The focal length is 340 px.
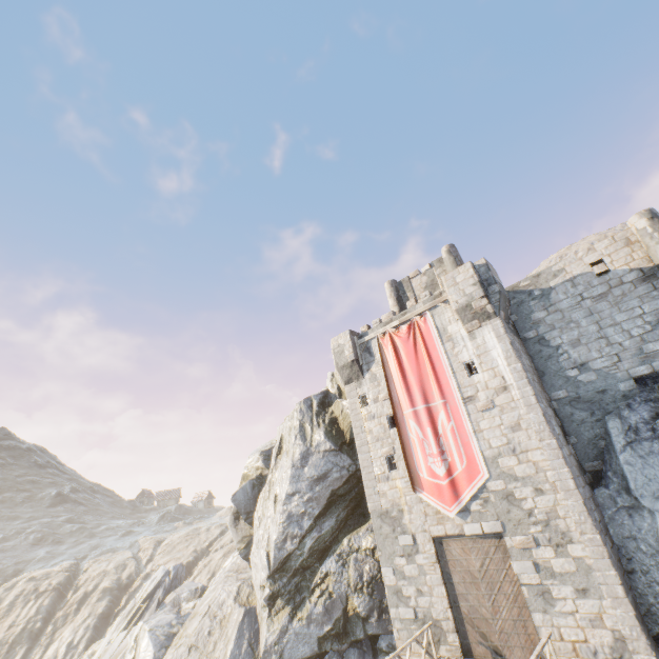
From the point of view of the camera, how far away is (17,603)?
40520 mm

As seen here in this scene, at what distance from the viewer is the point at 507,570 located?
12.5 meters

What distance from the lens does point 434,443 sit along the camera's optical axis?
14.9m

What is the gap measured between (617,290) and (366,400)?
12.4 m

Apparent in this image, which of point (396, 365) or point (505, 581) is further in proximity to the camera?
point (396, 365)

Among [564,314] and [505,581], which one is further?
[564,314]

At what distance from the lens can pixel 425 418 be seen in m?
15.5

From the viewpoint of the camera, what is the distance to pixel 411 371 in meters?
16.6

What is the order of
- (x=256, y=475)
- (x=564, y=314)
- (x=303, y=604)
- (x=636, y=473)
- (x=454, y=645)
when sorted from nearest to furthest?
(x=636, y=473) → (x=454, y=645) → (x=564, y=314) → (x=303, y=604) → (x=256, y=475)

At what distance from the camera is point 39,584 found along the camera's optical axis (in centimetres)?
4399

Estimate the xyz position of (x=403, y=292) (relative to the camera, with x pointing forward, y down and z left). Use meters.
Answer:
(24.60, -2.68, -5.46)

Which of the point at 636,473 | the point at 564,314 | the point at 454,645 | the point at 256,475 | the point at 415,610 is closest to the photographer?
the point at 636,473

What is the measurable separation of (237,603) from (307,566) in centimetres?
863

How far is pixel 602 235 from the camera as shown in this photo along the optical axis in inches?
2902

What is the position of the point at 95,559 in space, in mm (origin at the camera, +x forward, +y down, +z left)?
(51139, 34878, 35348)

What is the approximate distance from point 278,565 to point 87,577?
1753 inches

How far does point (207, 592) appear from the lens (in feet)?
90.2

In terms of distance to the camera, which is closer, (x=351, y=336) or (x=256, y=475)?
(x=351, y=336)

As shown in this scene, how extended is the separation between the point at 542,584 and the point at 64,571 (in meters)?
63.4

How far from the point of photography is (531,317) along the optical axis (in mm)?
16455

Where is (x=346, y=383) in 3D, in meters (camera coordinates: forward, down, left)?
(19.39, 3.16, -1.03)

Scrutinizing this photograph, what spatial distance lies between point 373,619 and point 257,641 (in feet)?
28.6

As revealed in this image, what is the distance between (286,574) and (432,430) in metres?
12.0
